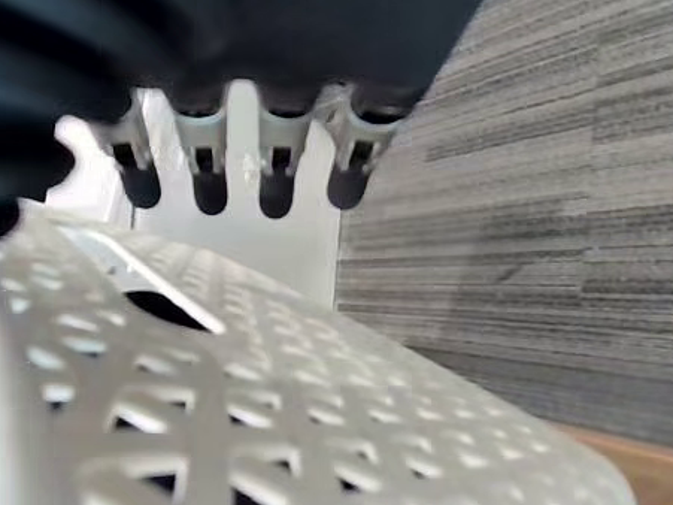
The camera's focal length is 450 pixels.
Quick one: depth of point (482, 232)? 0.672 metres
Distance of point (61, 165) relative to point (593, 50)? 0.674 metres
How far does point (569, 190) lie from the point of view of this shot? 0.597 metres
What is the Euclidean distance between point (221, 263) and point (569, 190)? 0.563 metres
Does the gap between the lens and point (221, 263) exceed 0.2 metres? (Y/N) N
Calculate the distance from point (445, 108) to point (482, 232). 0.207 metres
